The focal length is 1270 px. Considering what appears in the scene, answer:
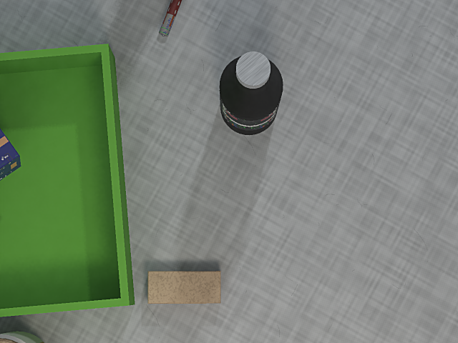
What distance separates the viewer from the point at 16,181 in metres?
1.318

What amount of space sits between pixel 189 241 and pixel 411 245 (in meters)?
0.230

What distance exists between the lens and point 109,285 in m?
1.308

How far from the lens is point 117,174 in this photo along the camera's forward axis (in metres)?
1.246

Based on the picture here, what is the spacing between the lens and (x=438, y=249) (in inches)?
51.75

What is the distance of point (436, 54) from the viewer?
133.4cm

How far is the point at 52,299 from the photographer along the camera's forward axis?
51.43 inches

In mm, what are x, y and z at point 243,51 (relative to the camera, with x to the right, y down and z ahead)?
(15, -127, 1334)

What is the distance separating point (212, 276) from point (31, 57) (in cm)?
28.6

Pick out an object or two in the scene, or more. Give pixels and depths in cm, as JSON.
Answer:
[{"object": "box", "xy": [184, 287], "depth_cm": 128.9}]

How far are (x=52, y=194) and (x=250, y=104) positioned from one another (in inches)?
10.50

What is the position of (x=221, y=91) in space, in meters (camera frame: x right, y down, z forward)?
(-0.007, -0.075, 1.187)

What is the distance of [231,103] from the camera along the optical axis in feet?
3.866

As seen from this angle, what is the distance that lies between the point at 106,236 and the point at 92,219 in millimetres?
23

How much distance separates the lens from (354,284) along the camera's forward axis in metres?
1.311
